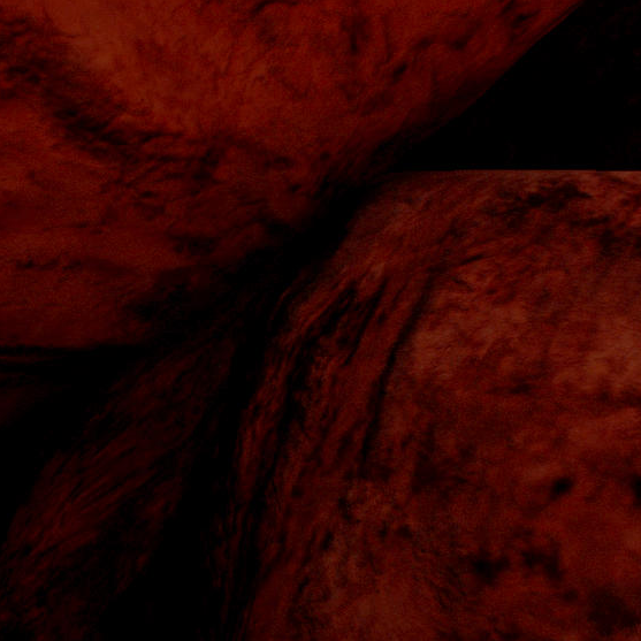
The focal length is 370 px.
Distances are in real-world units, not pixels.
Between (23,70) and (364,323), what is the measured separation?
6.47ft

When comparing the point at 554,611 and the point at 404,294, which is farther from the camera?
the point at 404,294

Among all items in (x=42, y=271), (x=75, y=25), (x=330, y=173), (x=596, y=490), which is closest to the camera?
(x=596, y=490)

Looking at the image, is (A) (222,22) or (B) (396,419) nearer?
(B) (396,419)

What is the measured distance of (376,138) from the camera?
9.90 feet

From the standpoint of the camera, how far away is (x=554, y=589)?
121 centimetres

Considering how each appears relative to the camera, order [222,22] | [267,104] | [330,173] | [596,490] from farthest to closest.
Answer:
1. [330,173]
2. [267,104]
3. [222,22]
4. [596,490]

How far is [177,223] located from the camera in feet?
8.51

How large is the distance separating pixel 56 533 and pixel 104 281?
1838 millimetres

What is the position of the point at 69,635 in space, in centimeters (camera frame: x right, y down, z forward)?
(-160, 201, 216)

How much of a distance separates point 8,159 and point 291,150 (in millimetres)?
1598

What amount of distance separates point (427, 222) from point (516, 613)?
7.41 feet

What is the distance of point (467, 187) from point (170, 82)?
216 centimetres

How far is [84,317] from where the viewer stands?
8.88ft

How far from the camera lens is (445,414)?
5.32 feet

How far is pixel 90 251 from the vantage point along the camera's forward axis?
95.5 inches

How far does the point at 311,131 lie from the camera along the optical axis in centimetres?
255

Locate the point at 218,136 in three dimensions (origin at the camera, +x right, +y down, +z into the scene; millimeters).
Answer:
(-615, -1089, 2218)

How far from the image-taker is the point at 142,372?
3092 mm

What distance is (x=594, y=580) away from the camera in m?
1.20

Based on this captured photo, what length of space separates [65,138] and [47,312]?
131 centimetres

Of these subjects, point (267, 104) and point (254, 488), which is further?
point (267, 104)

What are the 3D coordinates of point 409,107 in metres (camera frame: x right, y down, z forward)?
(0.66, -1.61, 2.92)
